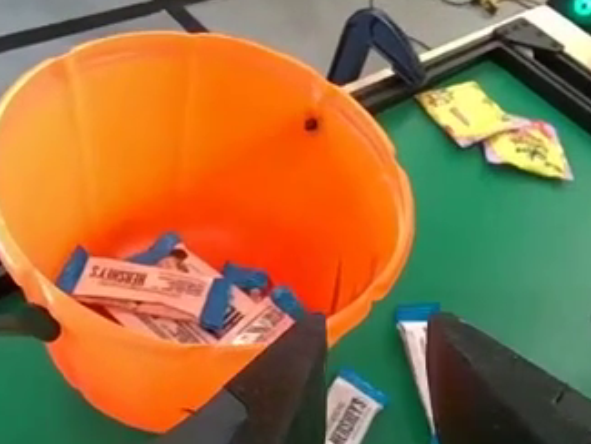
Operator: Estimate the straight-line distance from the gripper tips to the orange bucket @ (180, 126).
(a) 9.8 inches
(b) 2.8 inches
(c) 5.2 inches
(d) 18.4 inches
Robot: a
